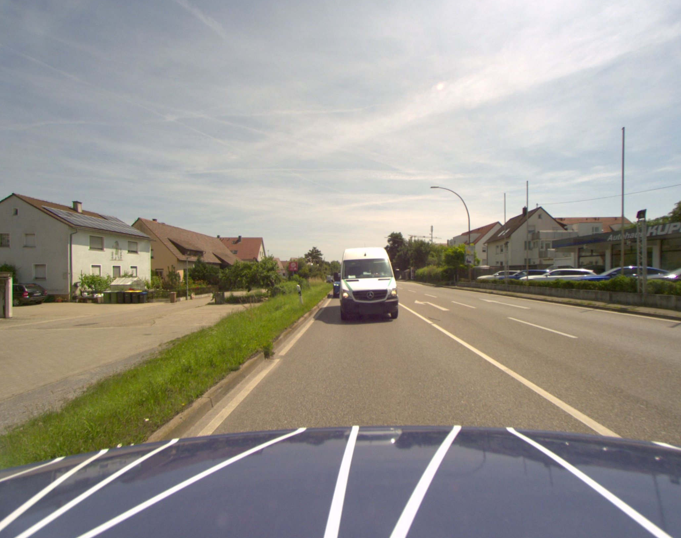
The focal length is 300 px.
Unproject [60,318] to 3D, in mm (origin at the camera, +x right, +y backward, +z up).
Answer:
(-16601, -18880, -2964)

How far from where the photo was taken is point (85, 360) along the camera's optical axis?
27.7 feet

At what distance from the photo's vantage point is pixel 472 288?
25235 mm

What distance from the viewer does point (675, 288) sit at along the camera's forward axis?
30.2 feet

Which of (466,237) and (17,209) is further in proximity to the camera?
(466,237)

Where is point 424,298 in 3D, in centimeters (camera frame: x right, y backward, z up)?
(539, -1861, -185)

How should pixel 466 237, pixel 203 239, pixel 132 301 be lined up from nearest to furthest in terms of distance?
pixel 132 301 → pixel 203 239 → pixel 466 237

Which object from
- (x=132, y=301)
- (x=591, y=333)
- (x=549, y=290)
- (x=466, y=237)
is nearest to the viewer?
(x=591, y=333)

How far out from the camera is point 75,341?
11.1 m

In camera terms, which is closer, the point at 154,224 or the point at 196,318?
the point at 196,318

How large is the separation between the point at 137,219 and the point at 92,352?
40915 millimetres

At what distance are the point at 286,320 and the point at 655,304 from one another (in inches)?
494

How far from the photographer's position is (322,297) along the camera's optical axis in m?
19.0

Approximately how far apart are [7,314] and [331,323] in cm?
1885

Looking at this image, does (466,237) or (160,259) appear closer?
(160,259)

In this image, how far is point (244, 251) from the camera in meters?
78.3

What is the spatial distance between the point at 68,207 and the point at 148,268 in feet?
30.4

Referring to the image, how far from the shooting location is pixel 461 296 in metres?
19.5

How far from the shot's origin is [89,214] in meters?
34.1

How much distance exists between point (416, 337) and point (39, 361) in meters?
10.0

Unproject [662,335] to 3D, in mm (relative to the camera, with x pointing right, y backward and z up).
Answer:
(7726, -6739, -1580)

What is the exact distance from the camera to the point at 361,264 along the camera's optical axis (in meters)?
10.9

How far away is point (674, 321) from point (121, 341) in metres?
17.2
